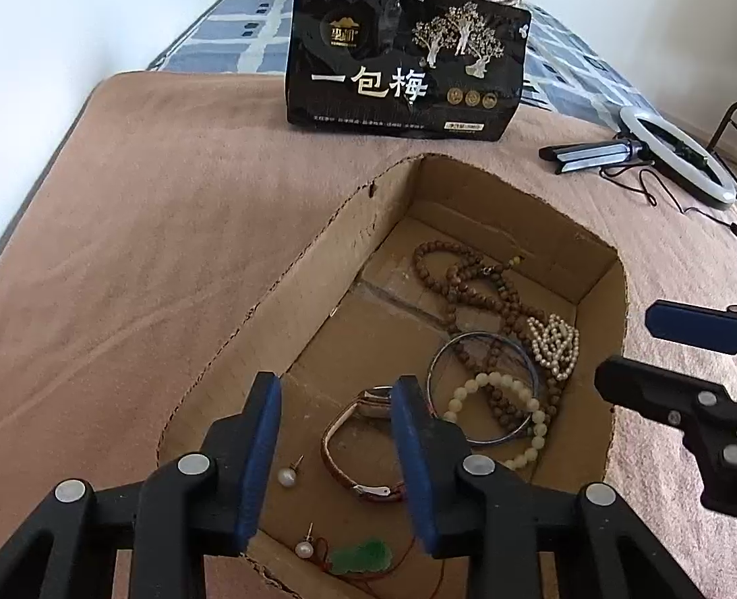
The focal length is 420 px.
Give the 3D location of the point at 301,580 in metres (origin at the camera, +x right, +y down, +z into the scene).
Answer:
(-0.023, 0.106, 0.129)

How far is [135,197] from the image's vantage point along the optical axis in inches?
11.38

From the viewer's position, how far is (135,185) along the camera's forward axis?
0.297m

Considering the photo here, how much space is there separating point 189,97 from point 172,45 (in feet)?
0.934

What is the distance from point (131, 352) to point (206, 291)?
63 mm

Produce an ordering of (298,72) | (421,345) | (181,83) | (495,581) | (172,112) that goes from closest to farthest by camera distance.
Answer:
1. (495,581)
2. (421,345)
3. (298,72)
4. (172,112)
5. (181,83)

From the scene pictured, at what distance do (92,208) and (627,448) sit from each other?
437 millimetres

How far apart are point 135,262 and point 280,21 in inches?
24.01

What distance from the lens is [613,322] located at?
222 millimetres

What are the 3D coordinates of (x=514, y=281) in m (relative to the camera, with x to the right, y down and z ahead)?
(0.108, -0.012, 0.294)

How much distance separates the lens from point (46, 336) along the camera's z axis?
0.208 m

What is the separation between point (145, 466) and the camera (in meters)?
0.181

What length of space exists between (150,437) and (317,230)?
182 mm

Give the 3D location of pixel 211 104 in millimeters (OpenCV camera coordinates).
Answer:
(-162, -205, 380)

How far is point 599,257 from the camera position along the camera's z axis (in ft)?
0.840

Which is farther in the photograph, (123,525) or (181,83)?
(181,83)

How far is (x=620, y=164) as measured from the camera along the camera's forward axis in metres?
0.444

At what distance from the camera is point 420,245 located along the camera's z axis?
0.297m

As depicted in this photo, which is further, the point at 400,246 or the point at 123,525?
the point at 400,246

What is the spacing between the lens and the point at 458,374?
0.798ft

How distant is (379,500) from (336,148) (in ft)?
0.976

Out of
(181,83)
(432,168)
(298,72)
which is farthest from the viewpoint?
(181,83)

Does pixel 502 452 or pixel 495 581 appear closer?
pixel 495 581
